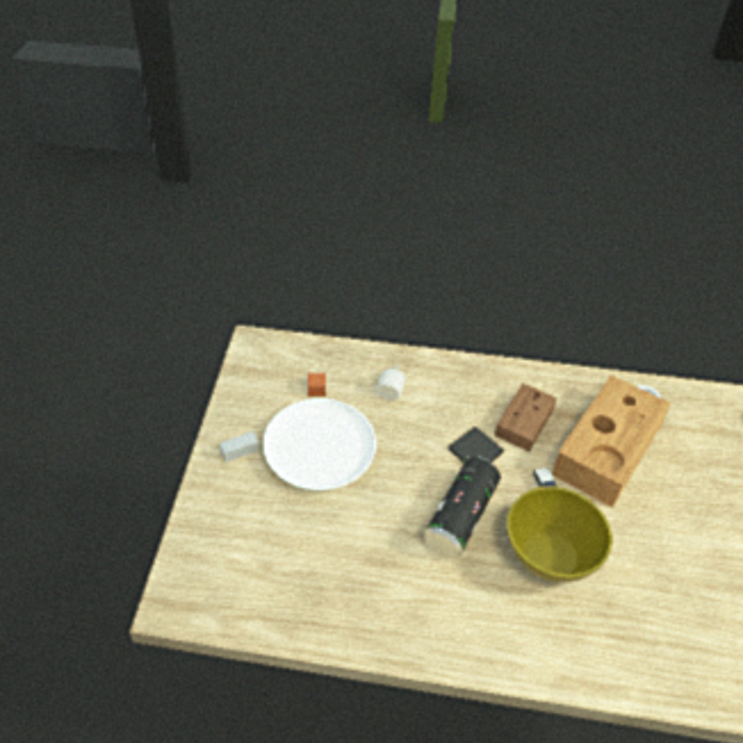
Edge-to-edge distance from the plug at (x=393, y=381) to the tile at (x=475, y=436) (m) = 0.106 m
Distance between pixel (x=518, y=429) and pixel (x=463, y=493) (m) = 0.157 m
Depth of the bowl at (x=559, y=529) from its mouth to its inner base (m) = 0.058 m
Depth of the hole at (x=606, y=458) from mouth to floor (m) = 0.013 m
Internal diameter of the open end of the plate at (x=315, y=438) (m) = 0.152 m
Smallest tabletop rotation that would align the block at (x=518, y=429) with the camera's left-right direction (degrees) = 60°
